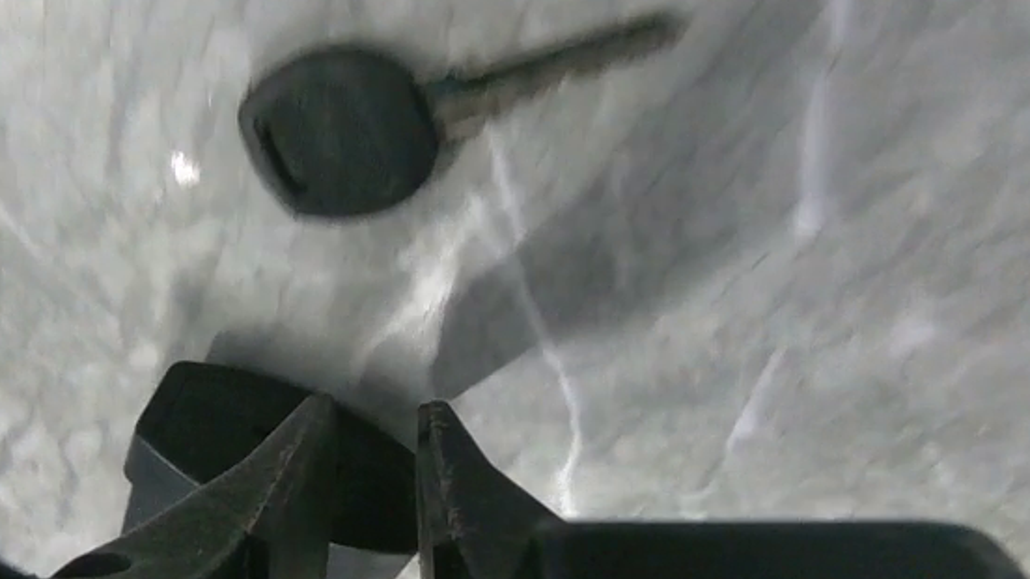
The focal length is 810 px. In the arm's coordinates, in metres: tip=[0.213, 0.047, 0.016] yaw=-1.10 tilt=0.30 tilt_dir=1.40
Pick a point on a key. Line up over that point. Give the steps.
Key: at (351, 127)
Where the gripper would land: (391, 376)
Error right in the image: about -0.004 m
Error up in the image: about 0.055 m
Image right, in the arm's axes = (cos(yaw), sin(yaw)) = (cos(-1.10), sin(-1.10)) = (0.454, -0.891)
Image up, in the arm's axes = (-sin(yaw), cos(yaw)) = (0.891, 0.454)
Move = error right * image right + error up * image up = -0.004 * (0.454, -0.891) + 0.055 * (0.891, 0.454) = (0.047, 0.029) m
Goal = tip + move = (0.213, 0.047) + (0.047, 0.029) = (0.260, 0.076) m
Length of the move = sqrt(0.047^2 + 0.029^2) = 0.055 m
Lined up before moving (within 0.02 m)? 0.055 >= 0.02, so no
